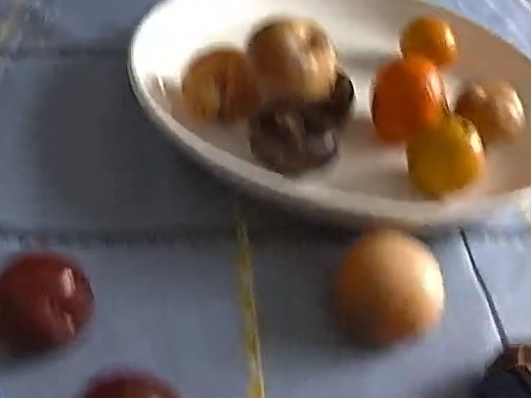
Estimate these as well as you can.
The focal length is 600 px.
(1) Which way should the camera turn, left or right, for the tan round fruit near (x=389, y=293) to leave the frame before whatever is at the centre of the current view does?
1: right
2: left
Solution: 2: left
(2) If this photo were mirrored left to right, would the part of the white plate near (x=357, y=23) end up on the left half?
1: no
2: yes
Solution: 2: yes
